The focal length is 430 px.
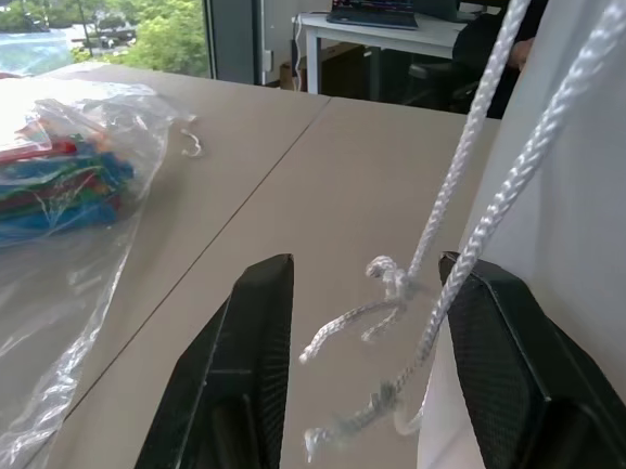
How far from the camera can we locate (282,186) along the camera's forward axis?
14.99 inches

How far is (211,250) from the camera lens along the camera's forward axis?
29.9 cm

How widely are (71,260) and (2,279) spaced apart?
3.9cm

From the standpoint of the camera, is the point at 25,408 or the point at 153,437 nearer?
the point at 153,437

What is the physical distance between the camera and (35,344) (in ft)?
0.751

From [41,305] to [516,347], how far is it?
0.876 feet

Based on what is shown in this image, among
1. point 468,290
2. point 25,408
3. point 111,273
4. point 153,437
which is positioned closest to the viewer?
point 153,437

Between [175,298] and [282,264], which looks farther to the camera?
[175,298]

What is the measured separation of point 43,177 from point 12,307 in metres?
0.102

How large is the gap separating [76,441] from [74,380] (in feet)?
0.109

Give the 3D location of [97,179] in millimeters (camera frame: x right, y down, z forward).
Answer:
(-164, -42, 330)

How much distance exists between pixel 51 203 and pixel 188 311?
5.59 inches

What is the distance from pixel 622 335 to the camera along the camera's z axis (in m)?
0.071

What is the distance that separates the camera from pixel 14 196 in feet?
0.962

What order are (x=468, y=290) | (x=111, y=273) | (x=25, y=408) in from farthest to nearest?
1. (x=111, y=273)
2. (x=25, y=408)
3. (x=468, y=290)

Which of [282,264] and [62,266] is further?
[62,266]

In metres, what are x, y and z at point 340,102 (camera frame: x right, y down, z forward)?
(0.038, -0.186, 0.601)

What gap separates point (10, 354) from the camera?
0.223m

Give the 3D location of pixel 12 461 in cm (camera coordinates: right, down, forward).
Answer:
(-12.7, 9.7, 18.2)

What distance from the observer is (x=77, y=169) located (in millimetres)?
320

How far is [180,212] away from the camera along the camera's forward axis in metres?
0.338

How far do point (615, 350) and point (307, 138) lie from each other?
0.431 m

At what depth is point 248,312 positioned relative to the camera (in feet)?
0.237
